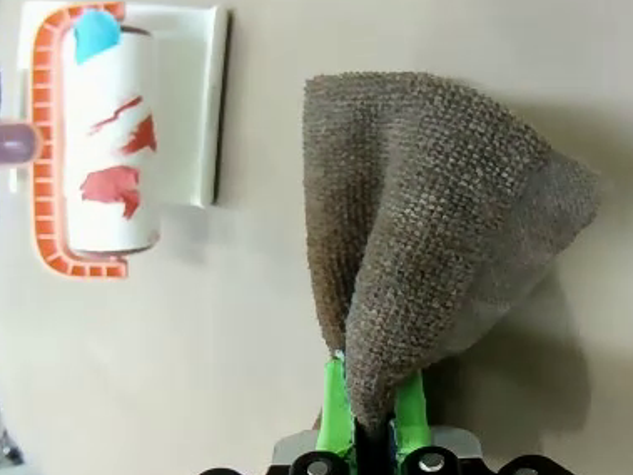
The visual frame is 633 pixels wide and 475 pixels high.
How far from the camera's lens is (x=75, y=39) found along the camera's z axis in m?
0.262

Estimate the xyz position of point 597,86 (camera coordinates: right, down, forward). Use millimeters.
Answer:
(91, -49, 181)

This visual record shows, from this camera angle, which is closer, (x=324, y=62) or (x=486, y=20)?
(x=486, y=20)

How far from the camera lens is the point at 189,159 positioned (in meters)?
0.314

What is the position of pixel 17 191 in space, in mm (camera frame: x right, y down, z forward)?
(-305, -44, 571)

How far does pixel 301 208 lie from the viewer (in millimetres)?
281

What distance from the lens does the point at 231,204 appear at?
318 millimetres

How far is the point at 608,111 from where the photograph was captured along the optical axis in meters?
0.179

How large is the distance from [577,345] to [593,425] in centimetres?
2.9

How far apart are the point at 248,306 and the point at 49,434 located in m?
0.371

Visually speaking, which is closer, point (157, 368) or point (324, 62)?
point (324, 62)

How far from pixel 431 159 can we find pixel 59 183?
228 mm

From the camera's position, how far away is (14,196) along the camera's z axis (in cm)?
58.1

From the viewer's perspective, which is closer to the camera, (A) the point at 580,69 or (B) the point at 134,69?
(A) the point at 580,69

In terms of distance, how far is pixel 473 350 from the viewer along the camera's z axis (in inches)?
8.59

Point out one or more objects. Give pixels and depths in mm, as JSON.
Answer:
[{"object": "cloth", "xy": [435, 221], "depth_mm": 115}]

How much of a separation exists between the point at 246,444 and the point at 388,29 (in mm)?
224

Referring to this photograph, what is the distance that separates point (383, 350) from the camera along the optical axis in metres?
0.121
